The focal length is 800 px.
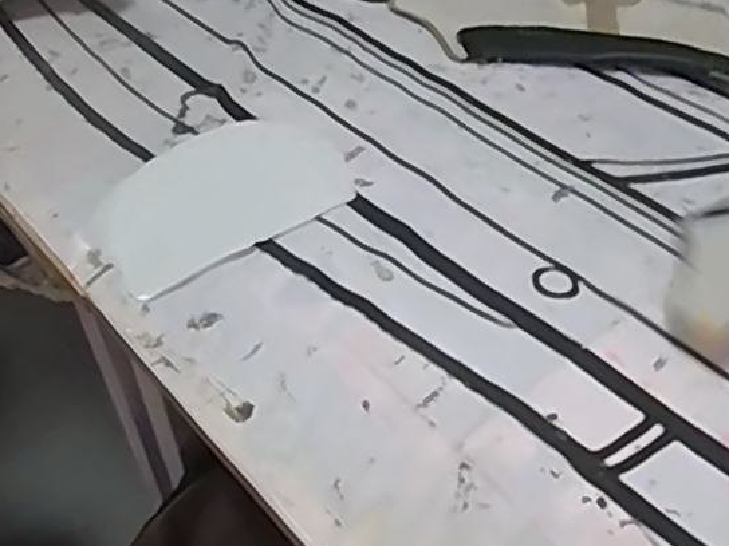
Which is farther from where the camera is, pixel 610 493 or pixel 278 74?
pixel 278 74

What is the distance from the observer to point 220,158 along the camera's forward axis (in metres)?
0.58

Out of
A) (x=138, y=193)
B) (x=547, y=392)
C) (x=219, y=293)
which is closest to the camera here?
(x=547, y=392)

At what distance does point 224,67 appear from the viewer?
68.0cm

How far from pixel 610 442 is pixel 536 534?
0.235ft

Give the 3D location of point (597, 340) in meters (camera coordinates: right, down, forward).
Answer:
(0.139, 0.041, 0.477)

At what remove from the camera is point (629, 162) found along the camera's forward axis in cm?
60.5

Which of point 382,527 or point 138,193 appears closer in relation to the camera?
point 382,527

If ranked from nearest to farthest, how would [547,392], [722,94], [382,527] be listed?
1. [382,527]
2. [547,392]
3. [722,94]

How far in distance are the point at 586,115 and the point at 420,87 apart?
5.42 inches

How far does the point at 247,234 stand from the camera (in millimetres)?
537

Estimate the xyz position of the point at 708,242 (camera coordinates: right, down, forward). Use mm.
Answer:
(212, -18, 498)

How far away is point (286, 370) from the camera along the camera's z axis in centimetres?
46.4

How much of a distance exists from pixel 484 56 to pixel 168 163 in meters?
0.29

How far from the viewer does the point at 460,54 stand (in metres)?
0.70

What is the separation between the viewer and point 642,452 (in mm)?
426

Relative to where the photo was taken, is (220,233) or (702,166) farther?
(702,166)

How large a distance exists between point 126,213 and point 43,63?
223mm

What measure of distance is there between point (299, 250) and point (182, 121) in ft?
0.56

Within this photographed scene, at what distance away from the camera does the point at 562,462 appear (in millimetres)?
422

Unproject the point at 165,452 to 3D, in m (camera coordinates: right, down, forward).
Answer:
(-0.154, 0.139, 0.607)

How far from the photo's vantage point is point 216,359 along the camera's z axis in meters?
0.47

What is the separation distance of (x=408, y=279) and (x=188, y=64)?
0.991ft
